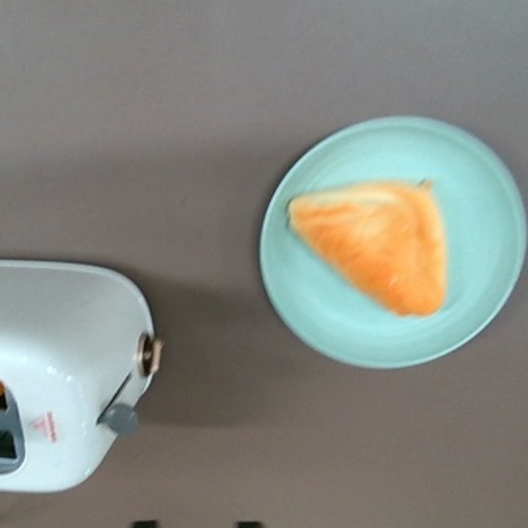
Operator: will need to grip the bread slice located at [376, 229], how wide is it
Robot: 4.0 inches
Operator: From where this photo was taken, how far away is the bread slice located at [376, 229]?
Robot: 17.5 inches
